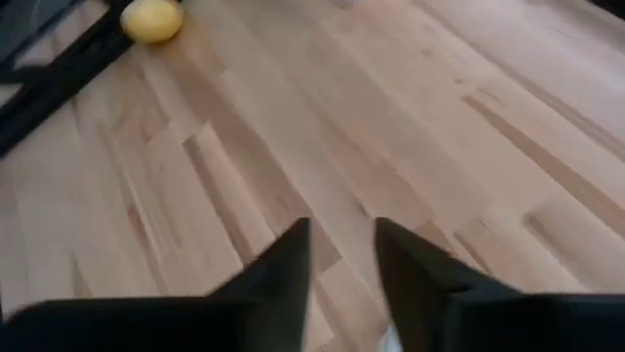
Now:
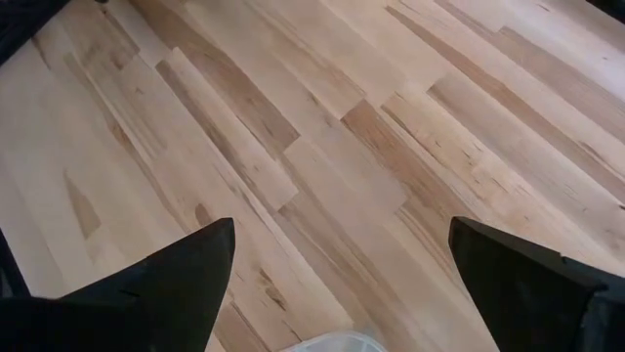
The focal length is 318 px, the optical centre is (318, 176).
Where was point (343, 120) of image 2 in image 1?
hidden
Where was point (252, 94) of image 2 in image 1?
[286, 192]
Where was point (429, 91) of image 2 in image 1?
[526, 222]
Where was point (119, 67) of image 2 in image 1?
[146, 140]
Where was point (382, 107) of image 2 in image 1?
[455, 234]
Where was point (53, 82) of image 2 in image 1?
[81, 149]
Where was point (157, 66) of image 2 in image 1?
[185, 143]
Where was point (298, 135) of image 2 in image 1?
[339, 256]
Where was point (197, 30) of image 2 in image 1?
[232, 106]
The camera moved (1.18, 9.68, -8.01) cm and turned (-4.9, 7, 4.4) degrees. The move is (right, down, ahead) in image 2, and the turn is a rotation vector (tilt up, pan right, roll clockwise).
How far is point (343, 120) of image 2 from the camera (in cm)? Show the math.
Match in image 1: hidden, so can't triangulate
Depth by eye ≈ 36.7 cm
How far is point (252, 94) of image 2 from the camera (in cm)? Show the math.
Match in image 1: (286, 192)
Lens distortion: small
With the camera's turn undone = (286, 192) rotated by (4.9, -7, -4.4) degrees = (246, 169)
Parallax in y = 169 - 94 = 75 px
Pixels from centre = 169 - 176 = -7 px
Depth = (focal length * move down - pixels from centre * move ahead) / parallax = (318 * 9.68 - (-7) * (-8.01)) / 75 = (3078.24 - 56.07) / 75 = 3022.17 / 75 = 40.3 cm
